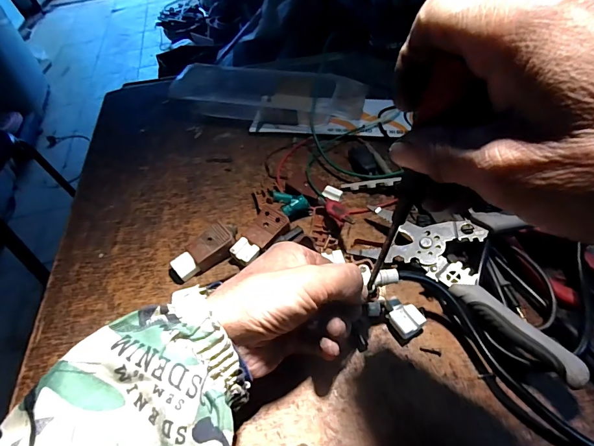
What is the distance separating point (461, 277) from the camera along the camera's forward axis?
30.5 centimetres

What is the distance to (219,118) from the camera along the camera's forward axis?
508mm

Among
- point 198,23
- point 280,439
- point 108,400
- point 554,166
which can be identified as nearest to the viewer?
point 554,166

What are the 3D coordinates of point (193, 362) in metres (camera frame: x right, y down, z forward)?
(-0.055, 0.074, 0.201)

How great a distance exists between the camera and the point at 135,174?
0.443m

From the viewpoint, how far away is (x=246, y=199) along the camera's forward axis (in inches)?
16.12

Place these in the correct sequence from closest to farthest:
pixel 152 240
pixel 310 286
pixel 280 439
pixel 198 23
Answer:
pixel 310 286 → pixel 280 439 → pixel 152 240 → pixel 198 23

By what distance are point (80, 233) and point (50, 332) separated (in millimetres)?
109

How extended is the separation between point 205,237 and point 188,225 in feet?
0.154

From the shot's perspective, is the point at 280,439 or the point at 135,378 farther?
the point at 280,439

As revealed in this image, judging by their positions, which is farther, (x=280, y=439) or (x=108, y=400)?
(x=280, y=439)

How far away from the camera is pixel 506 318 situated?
274mm

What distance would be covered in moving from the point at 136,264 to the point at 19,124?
7.041 feet

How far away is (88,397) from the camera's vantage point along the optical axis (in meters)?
0.191

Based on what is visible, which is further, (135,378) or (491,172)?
(135,378)

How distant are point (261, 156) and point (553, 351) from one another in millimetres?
339

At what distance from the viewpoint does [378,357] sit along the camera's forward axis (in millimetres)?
293

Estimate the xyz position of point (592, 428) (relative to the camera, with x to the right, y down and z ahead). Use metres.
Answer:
(0.197, 0.137, 0.253)

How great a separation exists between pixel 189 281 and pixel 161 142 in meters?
0.218

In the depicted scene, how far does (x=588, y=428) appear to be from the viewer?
0.253 metres

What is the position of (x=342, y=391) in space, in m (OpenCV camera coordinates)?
(0.033, 0.124, 0.277)

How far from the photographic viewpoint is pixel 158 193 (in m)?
0.425

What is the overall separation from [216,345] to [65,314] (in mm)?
192
